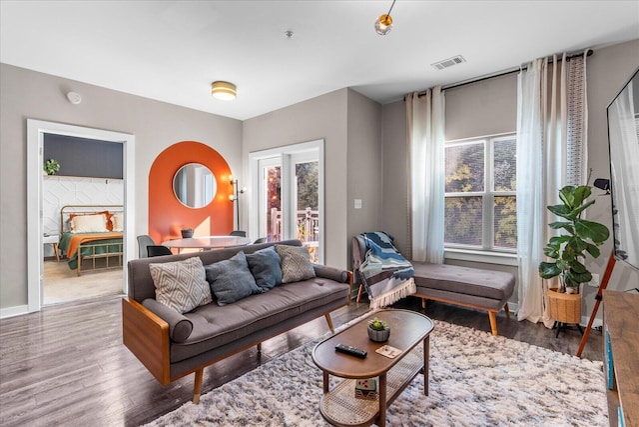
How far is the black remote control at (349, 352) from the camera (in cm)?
171.6
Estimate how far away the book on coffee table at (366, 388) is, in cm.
172.4
